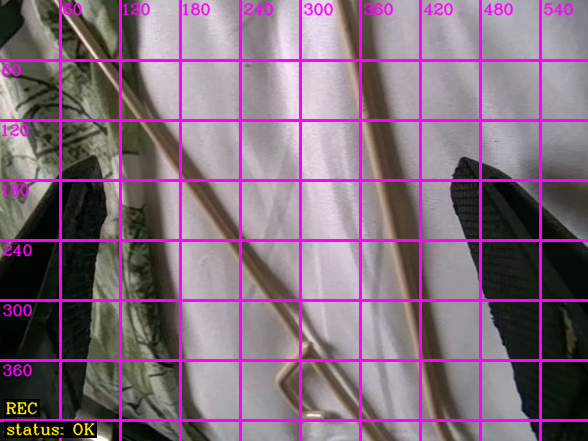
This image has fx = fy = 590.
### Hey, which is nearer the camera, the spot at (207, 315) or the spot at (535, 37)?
The spot at (535, 37).

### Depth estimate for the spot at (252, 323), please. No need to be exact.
21 centimeters.

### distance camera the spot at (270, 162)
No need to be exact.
18 centimeters.

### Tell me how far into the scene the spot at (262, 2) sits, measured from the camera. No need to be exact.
16 centimeters.

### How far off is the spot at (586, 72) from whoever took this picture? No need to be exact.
12 centimeters.

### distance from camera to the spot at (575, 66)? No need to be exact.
12 centimeters.

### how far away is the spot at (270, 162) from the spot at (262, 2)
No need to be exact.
5 centimeters.

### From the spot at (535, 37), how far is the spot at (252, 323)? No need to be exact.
13 centimeters.

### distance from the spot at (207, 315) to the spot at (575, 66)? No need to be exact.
16 centimeters.

